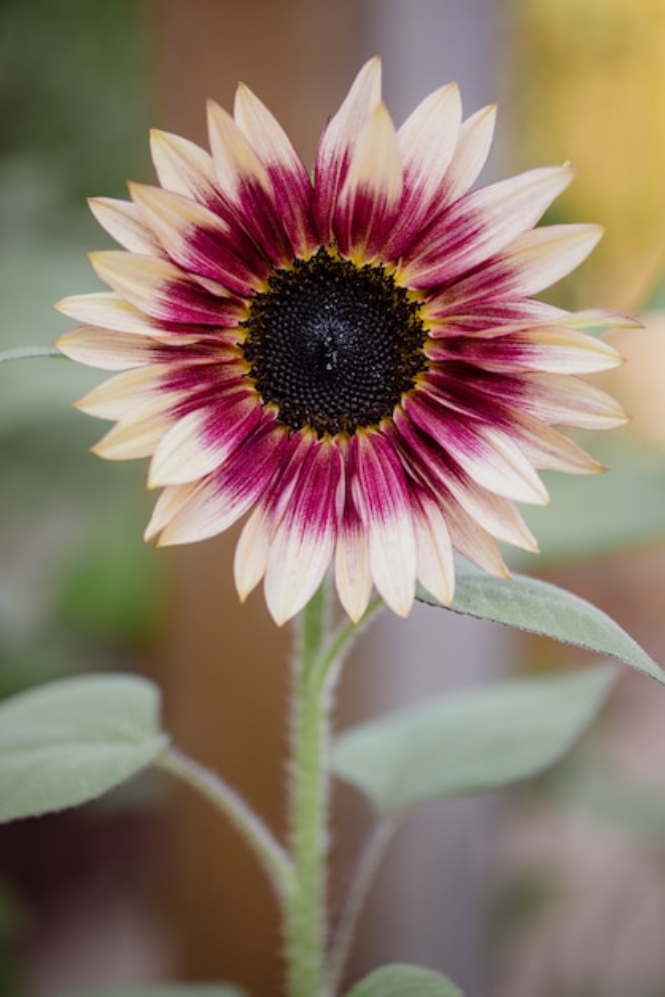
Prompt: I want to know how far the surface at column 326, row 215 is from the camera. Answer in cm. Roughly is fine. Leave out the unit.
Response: 44

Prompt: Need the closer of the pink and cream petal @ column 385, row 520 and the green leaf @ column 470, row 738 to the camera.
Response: pink and cream petal

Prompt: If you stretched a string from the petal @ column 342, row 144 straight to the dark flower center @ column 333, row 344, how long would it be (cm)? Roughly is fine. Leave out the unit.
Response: 7

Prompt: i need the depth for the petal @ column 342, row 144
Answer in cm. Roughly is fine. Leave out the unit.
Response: 42

